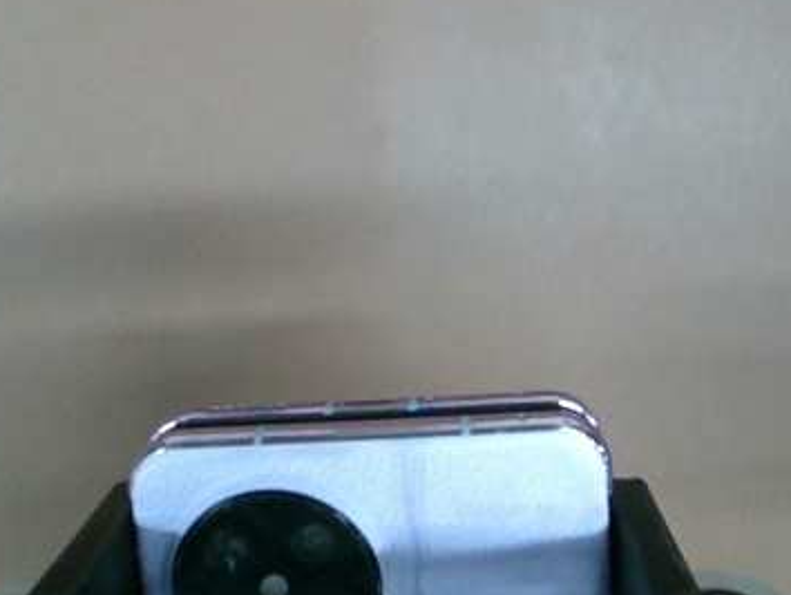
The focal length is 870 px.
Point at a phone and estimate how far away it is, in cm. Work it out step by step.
Position in the image: (356, 560)
Edges: (142, 563), (609, 557)
Span in the image = sqrt((609 - 142)^2 + (563 - 557)^2) = 467 px
True span ≈ 7.3 cm
Distance = focal length * true span / span in the image = 870 * 7.3 / 467 = 13.6 cm
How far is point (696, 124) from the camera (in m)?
0.339
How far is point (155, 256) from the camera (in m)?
0.332
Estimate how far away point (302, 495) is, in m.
0.131
